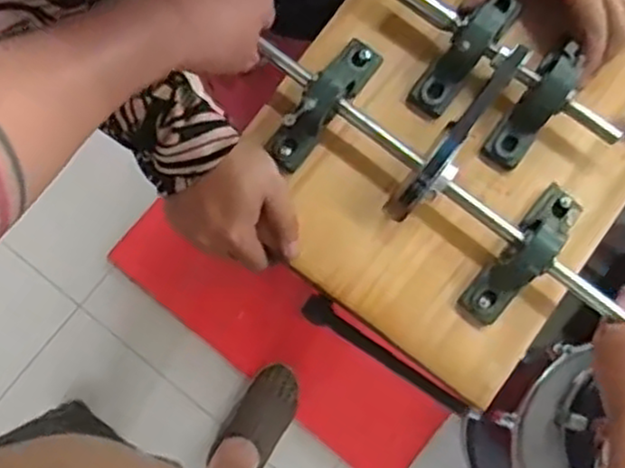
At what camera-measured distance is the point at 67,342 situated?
4.677 ft

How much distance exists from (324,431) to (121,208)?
1.999 feet

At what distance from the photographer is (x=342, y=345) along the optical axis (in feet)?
4.87

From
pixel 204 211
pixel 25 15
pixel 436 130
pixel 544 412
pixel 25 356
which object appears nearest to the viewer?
pixel 25 15

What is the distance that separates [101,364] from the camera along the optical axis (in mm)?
1427

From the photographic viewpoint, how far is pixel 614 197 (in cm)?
60.5

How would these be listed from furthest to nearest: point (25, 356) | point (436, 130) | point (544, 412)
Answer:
point (25, 356) → point (544, 412) → point (436, 130)

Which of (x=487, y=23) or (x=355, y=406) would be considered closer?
(x=487, y=23)

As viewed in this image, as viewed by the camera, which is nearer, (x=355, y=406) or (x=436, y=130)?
(x=436, y=130)

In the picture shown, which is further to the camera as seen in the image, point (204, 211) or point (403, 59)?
point (403, 59)

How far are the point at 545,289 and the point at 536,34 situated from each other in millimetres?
215

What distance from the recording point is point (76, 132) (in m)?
0.43

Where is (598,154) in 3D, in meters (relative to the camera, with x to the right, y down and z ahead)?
(0.232, -0.065, 0.608)

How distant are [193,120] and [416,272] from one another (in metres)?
0.21

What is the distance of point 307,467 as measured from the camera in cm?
144.1

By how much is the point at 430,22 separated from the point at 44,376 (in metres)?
1.13

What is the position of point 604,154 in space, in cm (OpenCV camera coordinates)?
(23.8, -6.5, 60.9)

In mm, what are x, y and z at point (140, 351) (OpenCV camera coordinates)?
(-350, 239, 1436)

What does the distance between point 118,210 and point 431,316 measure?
0.99 metres

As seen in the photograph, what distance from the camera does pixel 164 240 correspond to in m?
1.44

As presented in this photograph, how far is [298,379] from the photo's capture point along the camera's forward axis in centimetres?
146.8

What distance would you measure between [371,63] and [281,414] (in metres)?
0.94

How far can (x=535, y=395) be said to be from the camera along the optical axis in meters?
1.18
